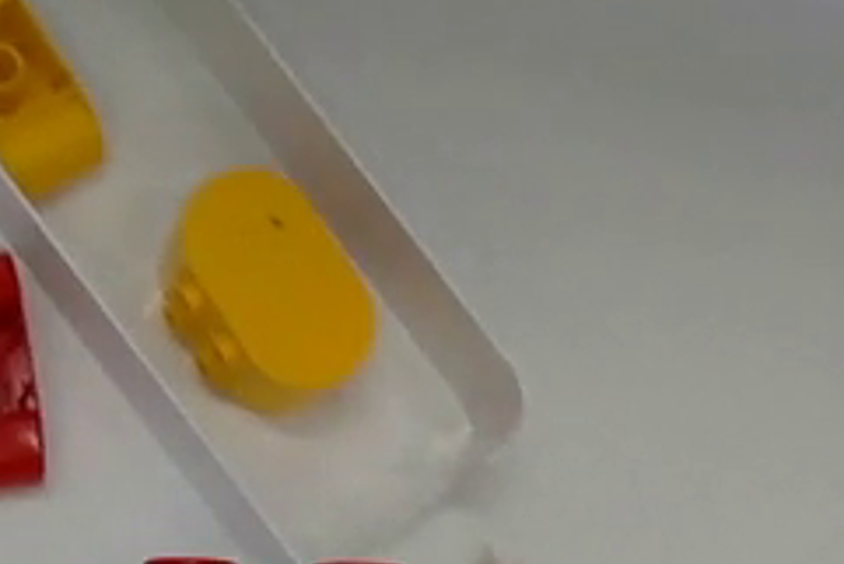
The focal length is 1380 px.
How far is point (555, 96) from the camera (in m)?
0.430
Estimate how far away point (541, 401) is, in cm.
40.8
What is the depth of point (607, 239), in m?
0.425
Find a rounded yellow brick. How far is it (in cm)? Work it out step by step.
Pixel: (267, 303)
Edge pixels: (193, 195), (329, 391)
Span in the image = √((329 - 193)² + (391 - 195)²) = 239 px
Real span ≈ 6.1 cm
Distance from the camera = focal length · real span / span in the image = 1380 · 6.1 / 239 = 35.2 cm
